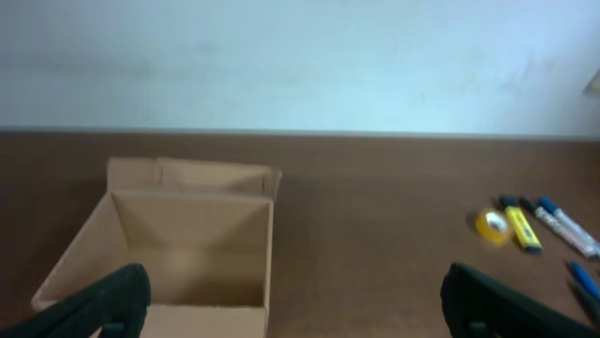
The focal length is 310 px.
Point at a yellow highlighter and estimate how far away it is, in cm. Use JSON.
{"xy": [523, 231], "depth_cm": 49.4}
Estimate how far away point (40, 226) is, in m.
0.414
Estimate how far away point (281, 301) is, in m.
0.372
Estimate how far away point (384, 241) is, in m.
0.463
